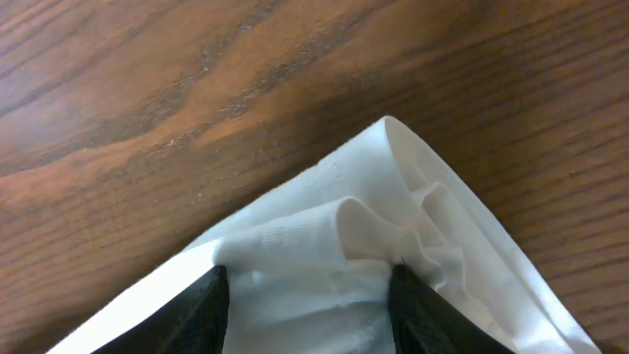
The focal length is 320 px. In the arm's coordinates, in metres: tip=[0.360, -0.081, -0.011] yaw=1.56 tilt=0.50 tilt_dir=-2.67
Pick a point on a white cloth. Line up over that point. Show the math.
White cloth: pixel (378, 207)
Going straight down, the gripper lands at: (312, 290)
Offset right in the picture ~ 0.020 m
Offset up in the picture ~ 0.025 m
Picture right, in the arm's axes = (cos(yaw), sin(yaw)) = (cos(1.56), sin(1.56)) = (0.011, 1.000)
Picture up, in the arm's axes = (-sin(yaw), cos(yaw)) = (-1.000, 0.011)
Move = offset right * picture right + offset up * picture up = 0.020 * (0.011, 1.000) + 0.025 * (-1.000, 0.011) = (-0.025, 0.020) m
Target = tip + move = (0.360, -0.081) + (-0.025, 0.020) = (0.335, -0.061) m
Distance to move = sqrt((-0.025)**2 + 0.020**2) = 0.032 m
Lined up to begin with (within 0.02 m)? 0.032 >= 0.02, so no
